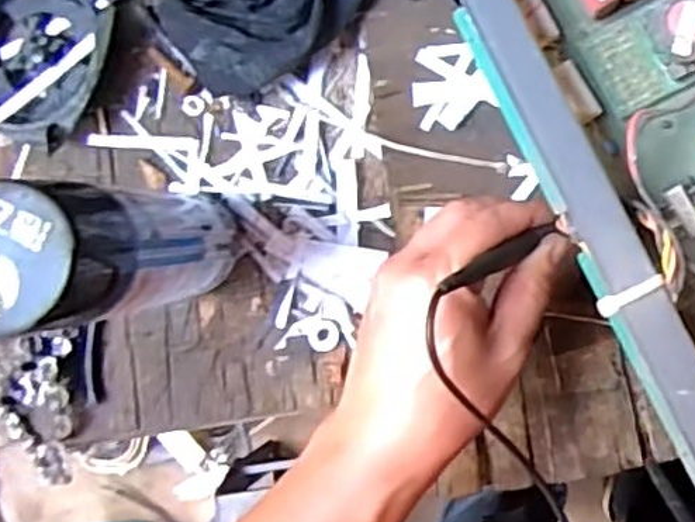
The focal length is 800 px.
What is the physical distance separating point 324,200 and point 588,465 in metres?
0.214

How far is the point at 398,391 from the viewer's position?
1.114 ft

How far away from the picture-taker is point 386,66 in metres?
0.472

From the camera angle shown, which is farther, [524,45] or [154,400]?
[154,400]

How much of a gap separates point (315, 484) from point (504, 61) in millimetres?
193

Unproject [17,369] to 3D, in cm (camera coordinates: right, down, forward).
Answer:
(-18.7, 5.9, 52.5)

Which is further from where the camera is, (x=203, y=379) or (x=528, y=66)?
(x=203, y=379)

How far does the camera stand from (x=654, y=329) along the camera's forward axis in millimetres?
232

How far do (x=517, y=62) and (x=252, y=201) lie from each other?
0.290 m

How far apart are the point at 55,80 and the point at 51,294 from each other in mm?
233

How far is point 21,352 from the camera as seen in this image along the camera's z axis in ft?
1.689

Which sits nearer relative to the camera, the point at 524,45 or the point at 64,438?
the point at 524,45

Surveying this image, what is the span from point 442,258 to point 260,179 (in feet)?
0.658

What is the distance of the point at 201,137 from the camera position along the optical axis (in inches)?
19.86

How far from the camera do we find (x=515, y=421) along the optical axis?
454 mm

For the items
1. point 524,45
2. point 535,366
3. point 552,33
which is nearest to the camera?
point 524,45

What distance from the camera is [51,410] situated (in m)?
0.518

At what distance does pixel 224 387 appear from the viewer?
20.22 inches

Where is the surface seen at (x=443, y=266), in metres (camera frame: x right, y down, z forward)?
(0.039, 0.002, 0.326)

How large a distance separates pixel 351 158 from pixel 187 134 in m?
0.101

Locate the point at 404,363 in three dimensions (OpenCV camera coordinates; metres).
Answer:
(0.024, 0.041, 0.338)

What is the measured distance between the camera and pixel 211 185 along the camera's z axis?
1.657 ft

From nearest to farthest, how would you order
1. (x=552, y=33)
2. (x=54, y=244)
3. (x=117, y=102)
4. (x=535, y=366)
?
(x=552, y=33), (x=54, y=244), (x=535, y=366), (x=117, y=102)
